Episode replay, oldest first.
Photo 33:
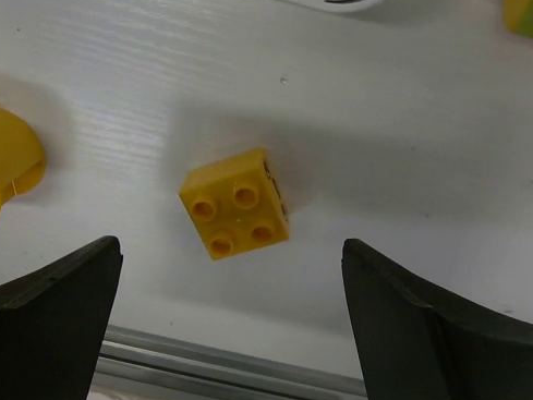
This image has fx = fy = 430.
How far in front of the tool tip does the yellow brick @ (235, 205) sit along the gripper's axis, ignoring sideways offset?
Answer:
Roughly 1.2 centimeters.
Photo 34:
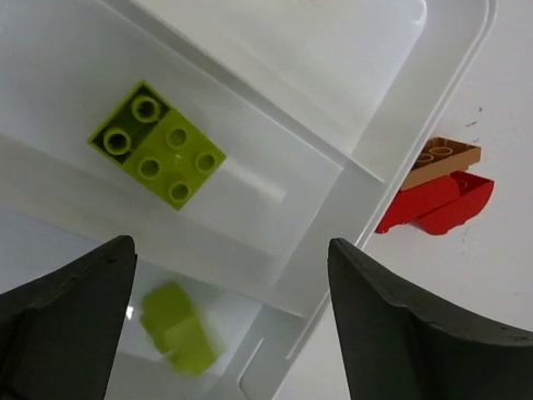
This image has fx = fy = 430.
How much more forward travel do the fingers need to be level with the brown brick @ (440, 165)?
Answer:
The brown brick @ (440, 165): 8.5 centimeters.
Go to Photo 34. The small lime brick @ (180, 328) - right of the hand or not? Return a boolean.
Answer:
False
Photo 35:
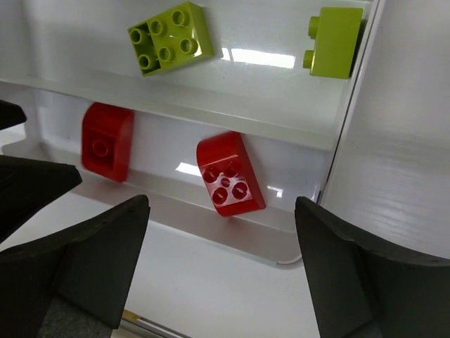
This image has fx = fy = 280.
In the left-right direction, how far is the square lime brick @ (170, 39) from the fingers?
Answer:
Something like 3.3 centimeters to the left.
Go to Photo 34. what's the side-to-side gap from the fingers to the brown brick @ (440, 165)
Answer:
For the brown brick @ (440, 165): 11.5 centimeters to the right.
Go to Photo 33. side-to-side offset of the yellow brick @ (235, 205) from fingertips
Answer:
It's 0.2 centimeters to the right.
